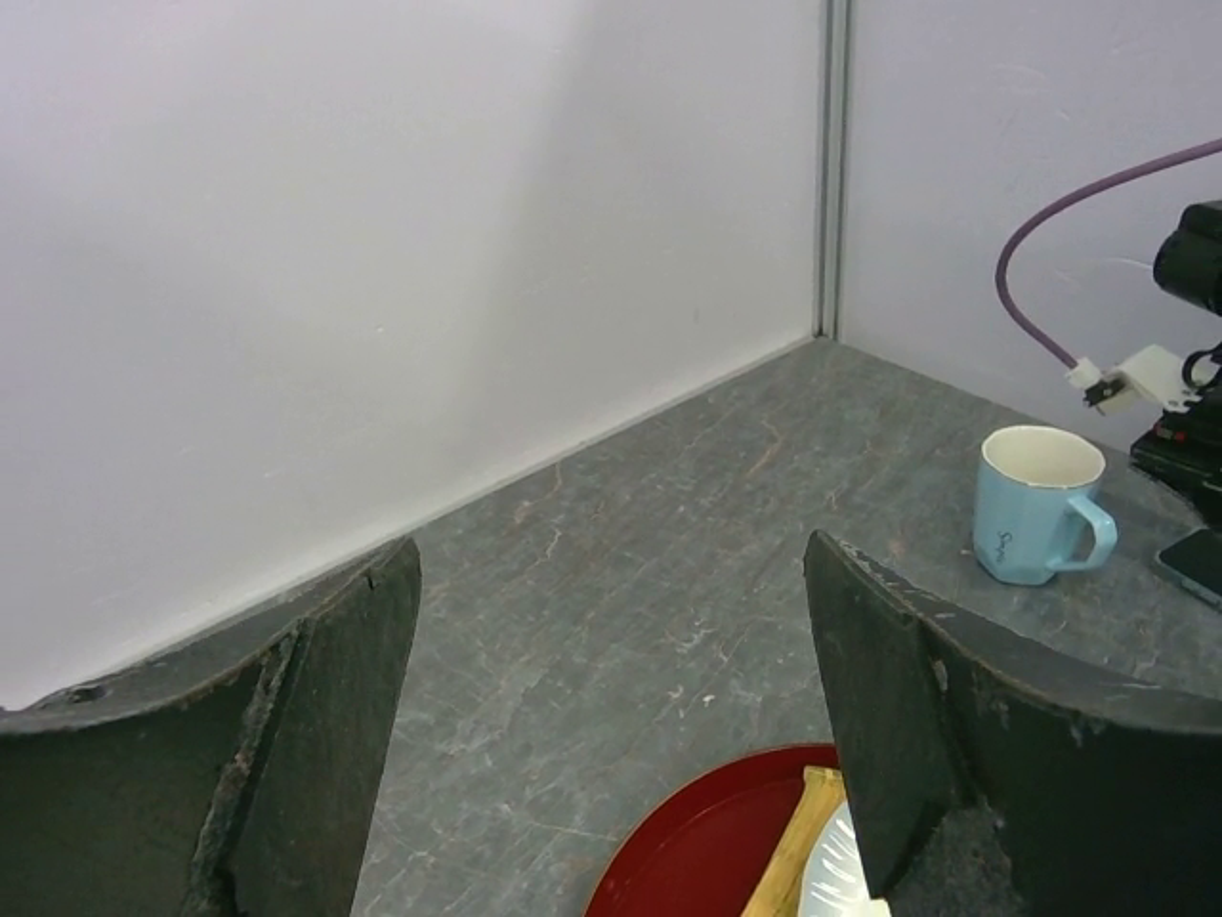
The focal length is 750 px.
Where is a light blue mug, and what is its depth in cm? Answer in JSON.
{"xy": [1041, 472], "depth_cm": 58.0}
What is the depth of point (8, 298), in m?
0.528
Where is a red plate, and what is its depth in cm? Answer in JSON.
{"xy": [694, 860], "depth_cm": 44.7}
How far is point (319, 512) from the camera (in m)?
0.733
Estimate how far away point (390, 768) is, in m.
0.531
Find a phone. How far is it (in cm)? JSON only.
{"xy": [1190, 562], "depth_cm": 59.0}
